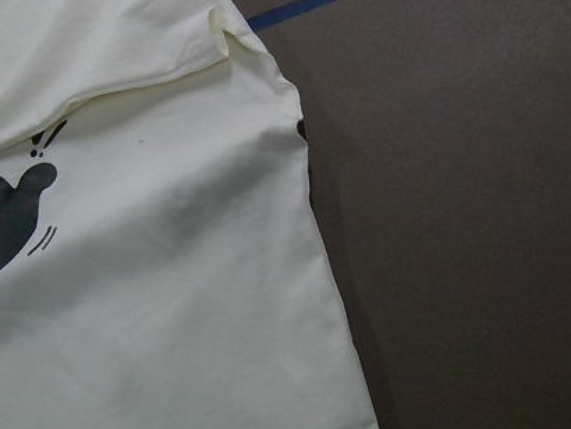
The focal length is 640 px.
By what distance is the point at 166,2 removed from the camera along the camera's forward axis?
1.306ft

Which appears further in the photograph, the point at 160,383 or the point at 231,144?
the point at 231,144

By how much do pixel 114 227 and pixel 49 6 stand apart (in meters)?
0.174

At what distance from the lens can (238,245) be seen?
1.112ft

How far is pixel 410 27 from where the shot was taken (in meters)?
0.349

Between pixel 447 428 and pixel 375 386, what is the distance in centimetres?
3.7

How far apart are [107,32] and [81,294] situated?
16.6 centimetres

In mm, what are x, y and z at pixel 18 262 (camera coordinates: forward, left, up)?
(372, 155, -28)

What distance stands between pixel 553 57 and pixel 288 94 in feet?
0.445

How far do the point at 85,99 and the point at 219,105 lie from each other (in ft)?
0.294

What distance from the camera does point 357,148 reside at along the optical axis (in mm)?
338

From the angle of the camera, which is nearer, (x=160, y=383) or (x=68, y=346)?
(x=160, y=383)

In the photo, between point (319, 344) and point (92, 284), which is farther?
point (92, 284)

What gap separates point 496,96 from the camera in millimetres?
324

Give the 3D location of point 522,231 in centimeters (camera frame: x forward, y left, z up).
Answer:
(30.1, -11.1, -0.8)

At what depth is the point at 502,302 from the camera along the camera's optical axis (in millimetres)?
295

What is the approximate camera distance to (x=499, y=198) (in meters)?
0.309

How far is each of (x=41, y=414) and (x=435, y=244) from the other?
0.746 ft

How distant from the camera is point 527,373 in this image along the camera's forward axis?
283mm

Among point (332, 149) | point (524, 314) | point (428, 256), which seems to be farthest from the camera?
point (332, 149)

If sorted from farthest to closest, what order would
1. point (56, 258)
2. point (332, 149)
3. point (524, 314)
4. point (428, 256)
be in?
point (56, 258) > point (332, 149) > point (428, 256) > point (524, 314)

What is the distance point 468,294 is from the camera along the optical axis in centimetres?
30.0

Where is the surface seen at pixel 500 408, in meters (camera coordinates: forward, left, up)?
(0.282, -0.095, -0.086)
